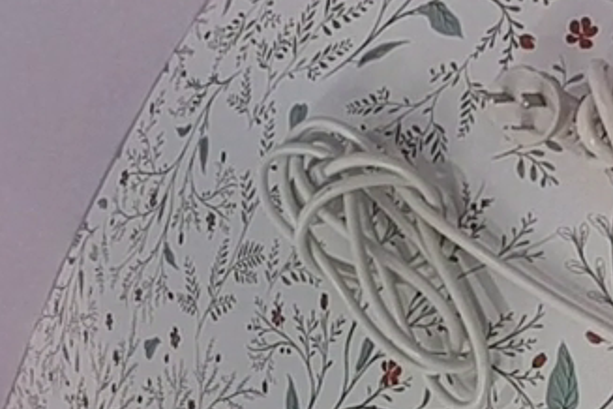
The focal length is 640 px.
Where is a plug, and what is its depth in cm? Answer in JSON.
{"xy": [527, 107], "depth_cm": 25.1}
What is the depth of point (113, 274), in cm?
60.5
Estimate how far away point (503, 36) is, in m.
0.32
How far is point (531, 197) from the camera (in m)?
0.30
